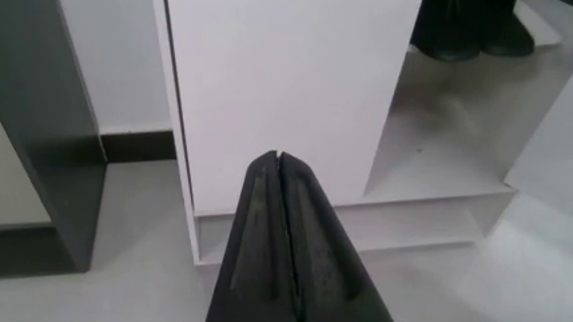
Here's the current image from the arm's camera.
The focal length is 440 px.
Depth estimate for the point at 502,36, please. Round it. Close to 59 cm.
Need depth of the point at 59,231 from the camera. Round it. Its depth is about 62 cm.
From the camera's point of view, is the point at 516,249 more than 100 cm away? no
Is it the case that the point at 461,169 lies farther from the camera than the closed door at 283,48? yes
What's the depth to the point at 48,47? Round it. That's 62 cm.
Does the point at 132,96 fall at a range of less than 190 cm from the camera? yes
